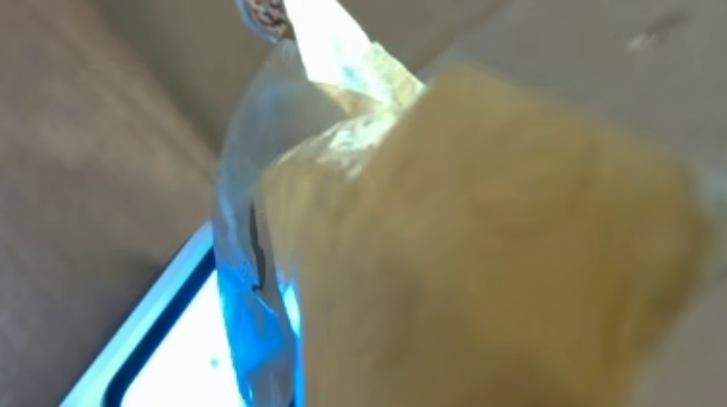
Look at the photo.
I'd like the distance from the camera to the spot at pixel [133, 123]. 33.6 cm
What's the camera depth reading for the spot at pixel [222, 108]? 35.5 cm
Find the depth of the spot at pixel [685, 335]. 26.5 cm
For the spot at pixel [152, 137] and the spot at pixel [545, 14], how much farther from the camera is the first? 10.4 cm
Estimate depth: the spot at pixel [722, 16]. 20.3 cm
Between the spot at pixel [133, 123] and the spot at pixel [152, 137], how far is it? 1.2 cm
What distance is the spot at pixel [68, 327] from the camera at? 27.3 cm
